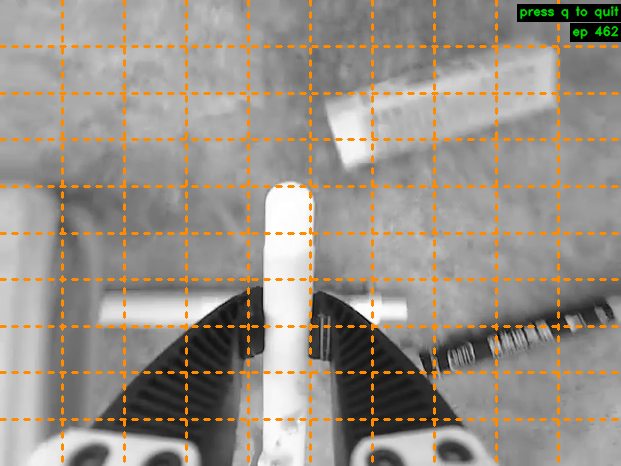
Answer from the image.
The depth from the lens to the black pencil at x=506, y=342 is 178 mm.
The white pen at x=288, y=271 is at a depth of 112 mm.
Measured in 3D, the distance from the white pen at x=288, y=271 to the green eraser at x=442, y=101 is 63 mm.
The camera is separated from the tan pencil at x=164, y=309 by 166 mm.
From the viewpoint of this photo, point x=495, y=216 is 157 mm away.
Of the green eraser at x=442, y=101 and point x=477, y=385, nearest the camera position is the green eraser at x=442, y=101.
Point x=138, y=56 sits 128 mm from the camera.
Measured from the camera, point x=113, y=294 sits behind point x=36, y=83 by 38 mm.
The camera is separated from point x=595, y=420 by 215 mm.
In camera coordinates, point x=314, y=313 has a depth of 121 mm.
